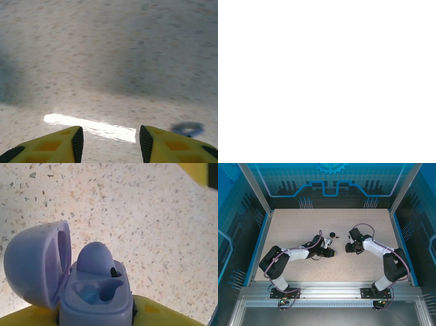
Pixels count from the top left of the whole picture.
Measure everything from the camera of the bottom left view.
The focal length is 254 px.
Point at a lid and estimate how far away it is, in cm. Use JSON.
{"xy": [36, 265], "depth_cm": 6.3}
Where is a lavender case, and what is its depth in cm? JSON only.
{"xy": [95, 323], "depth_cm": 6.1}
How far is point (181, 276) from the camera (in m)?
0.250
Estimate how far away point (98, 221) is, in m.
0.181
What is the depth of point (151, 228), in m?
0.223
